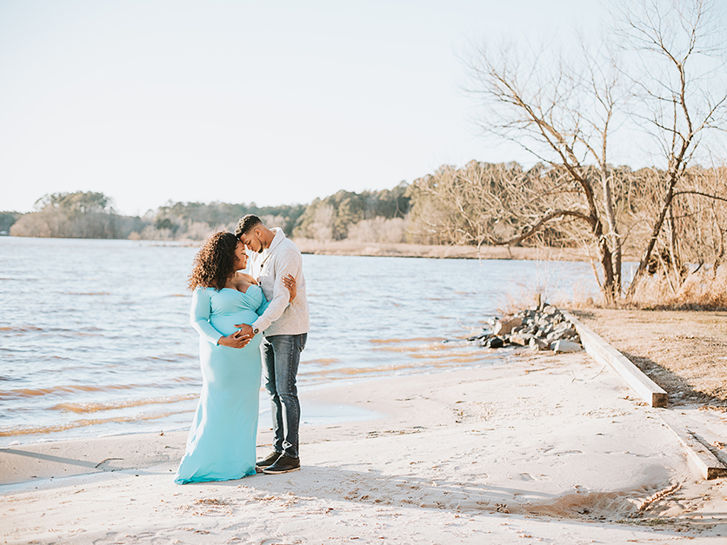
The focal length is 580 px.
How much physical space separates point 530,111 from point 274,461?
13695 mm

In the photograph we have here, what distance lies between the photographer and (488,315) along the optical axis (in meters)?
22.0

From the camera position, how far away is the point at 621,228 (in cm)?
1818

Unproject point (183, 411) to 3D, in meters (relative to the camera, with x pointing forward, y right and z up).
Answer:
(8.55, -2.63, -2.03)

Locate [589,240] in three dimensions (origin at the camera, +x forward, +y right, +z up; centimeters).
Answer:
(1839, 720, 103)

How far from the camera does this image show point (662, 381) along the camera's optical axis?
7534mm

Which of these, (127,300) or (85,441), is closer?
(85,441)

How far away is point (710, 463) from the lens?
454cm

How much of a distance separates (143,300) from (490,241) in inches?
632

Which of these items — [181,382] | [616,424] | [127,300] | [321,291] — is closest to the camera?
[616,424]

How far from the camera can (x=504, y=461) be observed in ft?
16.6

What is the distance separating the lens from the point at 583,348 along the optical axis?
475 inches

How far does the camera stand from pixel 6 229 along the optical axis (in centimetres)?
5647

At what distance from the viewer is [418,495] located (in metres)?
4.44

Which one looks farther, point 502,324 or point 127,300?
point 127,300

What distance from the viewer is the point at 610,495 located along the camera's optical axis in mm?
4466

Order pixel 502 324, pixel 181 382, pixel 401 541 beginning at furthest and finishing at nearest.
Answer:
pixel 502 324, pixel 181 382, pixel 401 541

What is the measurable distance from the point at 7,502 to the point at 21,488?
1.82 ft

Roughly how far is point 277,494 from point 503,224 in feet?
46.1

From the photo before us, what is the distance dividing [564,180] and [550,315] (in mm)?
4462

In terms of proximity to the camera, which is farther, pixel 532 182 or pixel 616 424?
pixel 532 182

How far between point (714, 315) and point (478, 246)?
19.7 feet

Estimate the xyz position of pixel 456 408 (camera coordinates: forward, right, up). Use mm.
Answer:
(8160, 1305, -1922)
